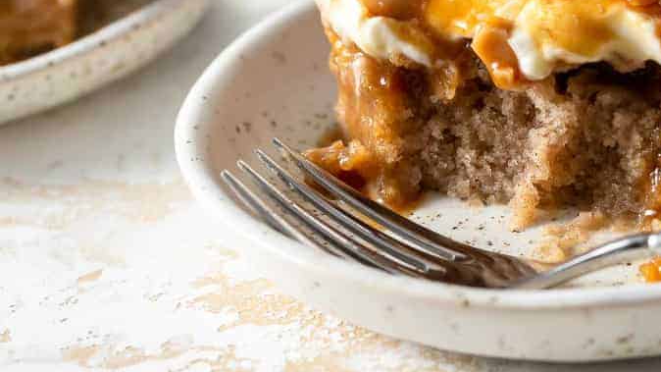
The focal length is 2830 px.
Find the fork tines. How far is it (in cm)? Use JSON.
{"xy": [359, 225], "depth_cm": 45.0}
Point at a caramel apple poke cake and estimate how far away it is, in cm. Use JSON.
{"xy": [627, 63], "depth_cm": 44.9}
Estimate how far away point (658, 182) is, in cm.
45.8
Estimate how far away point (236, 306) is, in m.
0.463
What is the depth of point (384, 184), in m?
0.476
